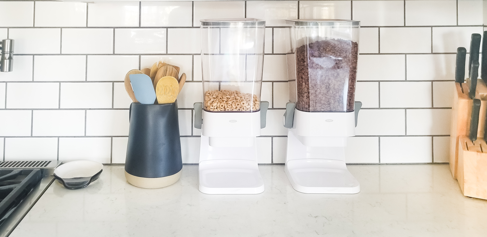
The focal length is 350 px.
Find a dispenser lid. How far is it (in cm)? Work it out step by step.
Position in the image: (322, 22)
Opposite edges: (286, 22), (360, 23)
Apparent span = sqrt((360 - 286)^2 + (23 - 22)^2) = 74 px
Real span: about 18.0 cm
Depth = focal length * real span / apparent span = 350 * 18.0 / 74 = 85.1 cm
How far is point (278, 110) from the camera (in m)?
1.051
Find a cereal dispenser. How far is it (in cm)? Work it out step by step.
Position in the image: (231, 106)
Opposite edges: (228, 193), (234, 19)
Apparent span = sqrt((234 - 228)^2 + (193 - 19)^2) = 174 px
Real span: about 43.4 cm
Depth = focal length * real span / apparent span = 350 * 43.4 / 174 = 87.3 cm
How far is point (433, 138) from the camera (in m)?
1.073
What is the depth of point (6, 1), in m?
1.014
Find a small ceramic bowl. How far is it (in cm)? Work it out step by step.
Position in the image: (78, 173)
Opposite edges: (54, 176), (102, 169)
Apparent span = sqrt((102 - 54)^2 + (176 - 169)^2) = 49 px
Real span: about 13.5 cm
Depth = focal length * real span / apparent span = 350 * 13.5 / 49 = 96.4 cm
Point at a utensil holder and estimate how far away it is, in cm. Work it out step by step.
Position in the image: (153, 146)
Opposite edges: (151, 187), (155, 105)
Apparent span = sqrt((155 - 151)^2 + (187 - 105)^2) = 82 px
Real span: about 20.7 cm
Depth = focal length * real span / apparent span = 350 * 20.7 / 82 = 88.4 cm
